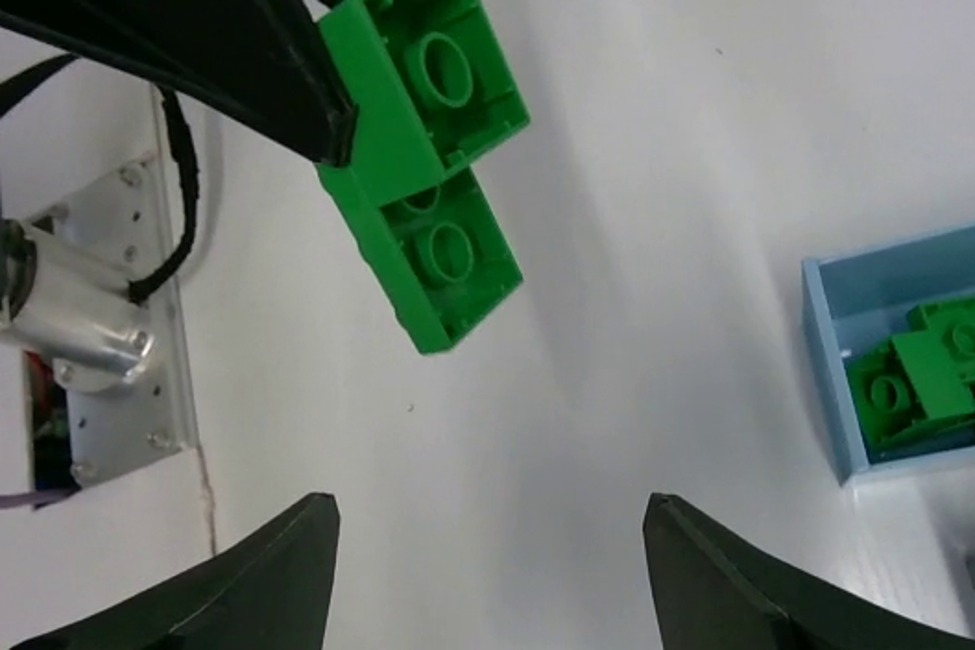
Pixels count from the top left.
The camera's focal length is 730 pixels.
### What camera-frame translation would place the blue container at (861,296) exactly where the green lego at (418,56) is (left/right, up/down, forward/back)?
Left by 6.0 in; up by 0.7 in; back by 5.9 in.

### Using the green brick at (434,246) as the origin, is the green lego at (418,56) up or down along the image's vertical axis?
Up.

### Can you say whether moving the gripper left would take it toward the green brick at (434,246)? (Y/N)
Y.

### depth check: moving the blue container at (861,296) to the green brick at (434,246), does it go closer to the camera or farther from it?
Closer.

